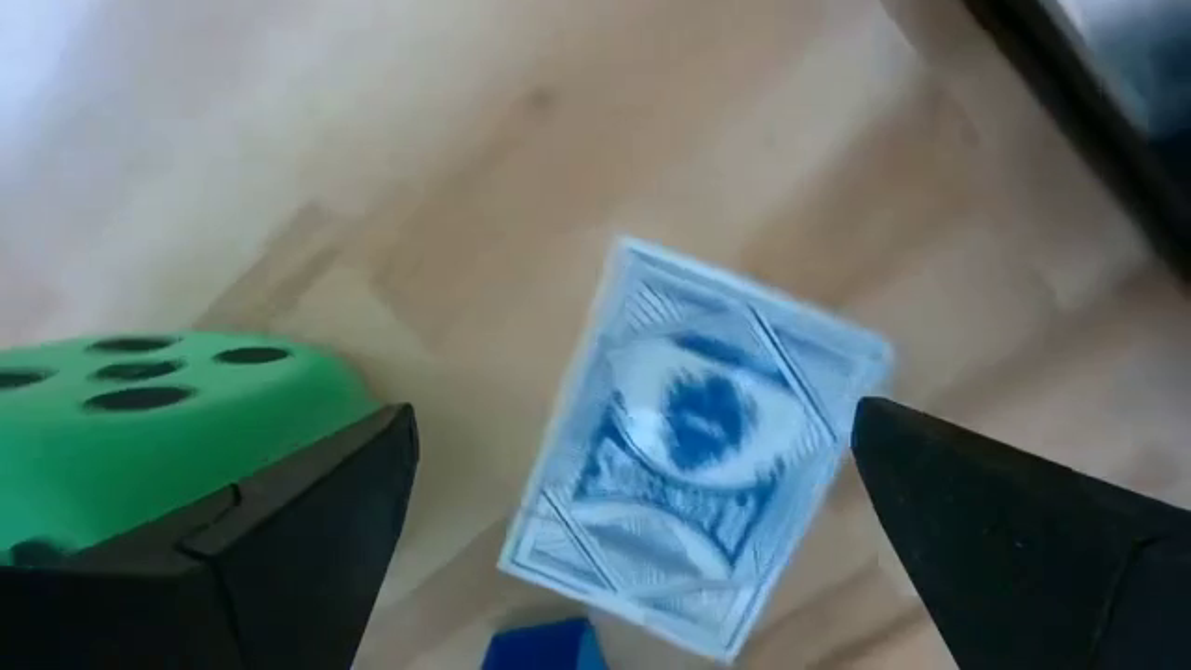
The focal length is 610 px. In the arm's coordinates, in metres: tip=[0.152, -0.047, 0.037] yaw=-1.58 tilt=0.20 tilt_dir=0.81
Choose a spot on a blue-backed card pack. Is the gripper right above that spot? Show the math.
Blue-backed card pack: at (693, 443)
Where the gripper would land: (659, 379)
Offset right in the image ≈ 0.008 m
Offset up in the image ≈ -0.016 m
Image right, in the arm's axes = (cos(yaw), sin(yaw)) = (cos(-1.58), sin(-1.58)) = (-0.009, -1.000)
Image up, in the arm's axes = (-sin(yaw), cos(yaw)) = (1.000, -0.009)
Move = offset right × image right + offset up × image up = 0.008 × (-0.009, -1.000) + (-0.016) × (1.000, -0.009) = (-0.016, -0.008) m
New position = tip + move = (0.152, -0.047) + (-0.016, -0.008) = (0.136, -0.055) m
Length of the move = √((-0.016)² + (-0.008)²) = 0.018 m
Lined up (within 0.02 m)? 0.018 < 0.02, so yes
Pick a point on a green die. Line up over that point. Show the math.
Green die: at (159, 417)
Where the gripper would land: (659, 379)
Offset right in the image ≈ -0.085 m
Offset up in the image ≈ 0.003 m
Image right, in the arm's axes = (cos(yaw), sin(yaw)) = (cos(-1.58), sin(-1.58)) = (-0.009, -1.000)
Image up, in the arm's axes = (-sin(yaw), cos(yaw)) = (1.000, -0.009)
Move = offset right × image right + offset up × image up = -0.085 × (-0.009, -1.000) + 0.003 × (1.000, -0.009) = (0.004, 0.085) m
New position = tip + move = (0.152, -0.047) + (0.004, 0.085) = (0.156, 0.038) m
Length of the move = √(0.004² + 0.085²) = 0.085 m
Lined up before the move (within 0.02 m)? 0.085 ≥ 0.02, so no
